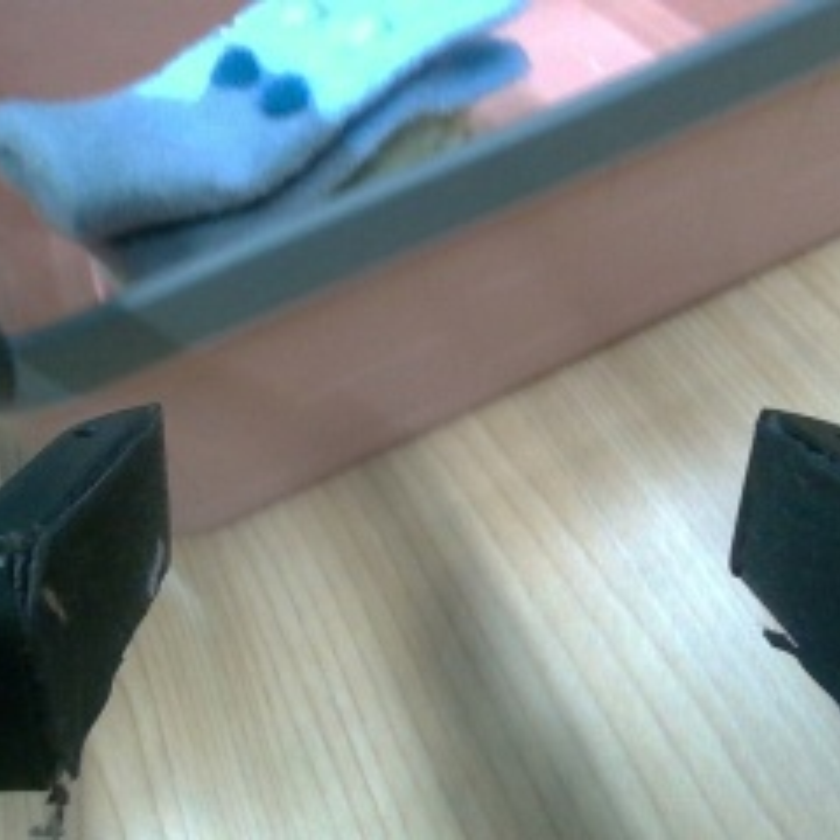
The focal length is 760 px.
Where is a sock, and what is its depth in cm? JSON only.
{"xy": [484, 61], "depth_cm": 18.3}
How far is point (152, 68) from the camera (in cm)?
27.8
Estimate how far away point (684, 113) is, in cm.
14.1
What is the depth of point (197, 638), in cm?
18.6
